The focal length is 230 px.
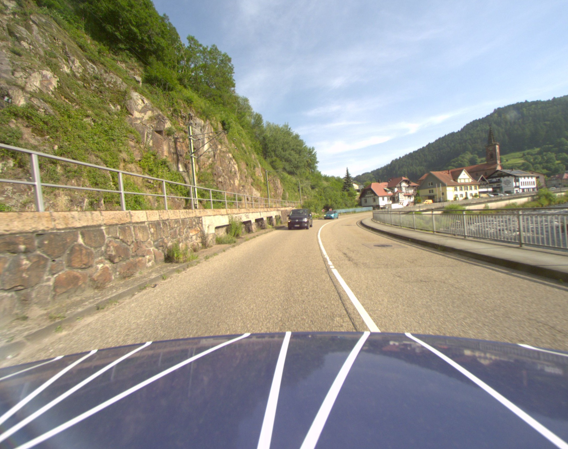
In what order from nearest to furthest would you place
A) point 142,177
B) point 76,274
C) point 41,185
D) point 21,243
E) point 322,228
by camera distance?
point 21,243, point 76,274, point 41,185, point 142,177, point 322,228

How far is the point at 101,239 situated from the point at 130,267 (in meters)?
1.00

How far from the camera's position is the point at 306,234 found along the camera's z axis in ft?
59.5

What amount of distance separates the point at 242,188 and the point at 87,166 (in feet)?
74.5

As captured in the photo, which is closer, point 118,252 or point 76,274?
point 76,274

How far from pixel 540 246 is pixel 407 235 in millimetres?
6959

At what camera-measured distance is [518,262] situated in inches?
239

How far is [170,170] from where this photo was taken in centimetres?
2058

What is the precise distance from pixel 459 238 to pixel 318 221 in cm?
2881

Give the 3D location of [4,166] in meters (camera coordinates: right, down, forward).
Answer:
(-11.64, -2.44, 9.88)

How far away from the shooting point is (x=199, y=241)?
10021 millimetres

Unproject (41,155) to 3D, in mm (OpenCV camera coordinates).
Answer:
(-11614, -3308, 11302)

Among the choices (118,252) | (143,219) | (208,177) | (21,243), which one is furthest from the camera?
(208,177)

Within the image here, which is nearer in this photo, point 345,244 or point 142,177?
point 345,244

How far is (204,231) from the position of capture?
33.1ft

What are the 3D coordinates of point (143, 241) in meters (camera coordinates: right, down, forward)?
(-3.85, 0.45, 6.50)

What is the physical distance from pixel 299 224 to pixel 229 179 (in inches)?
546

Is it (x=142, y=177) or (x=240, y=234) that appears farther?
(x=142, y=177)

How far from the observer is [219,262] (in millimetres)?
8363

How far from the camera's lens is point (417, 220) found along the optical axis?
13537 millimetres

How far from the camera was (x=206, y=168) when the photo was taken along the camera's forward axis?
27.8 meters

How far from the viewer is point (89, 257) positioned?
482 cm

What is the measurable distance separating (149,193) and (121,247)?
14.6m
